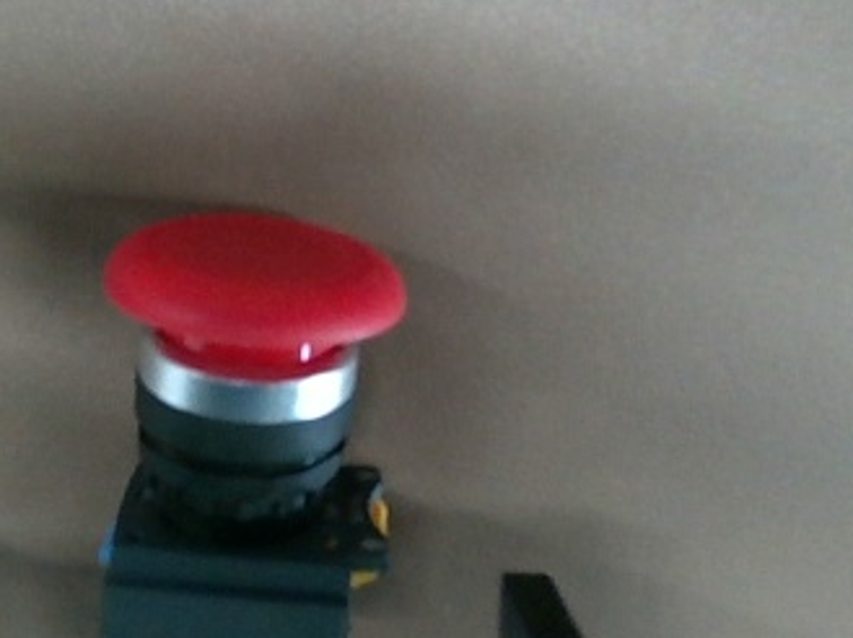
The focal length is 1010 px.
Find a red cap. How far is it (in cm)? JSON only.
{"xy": [252, 296], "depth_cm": 12.2}
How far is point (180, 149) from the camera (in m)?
0.145
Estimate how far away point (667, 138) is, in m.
0.143
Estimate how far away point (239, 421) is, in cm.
12.5
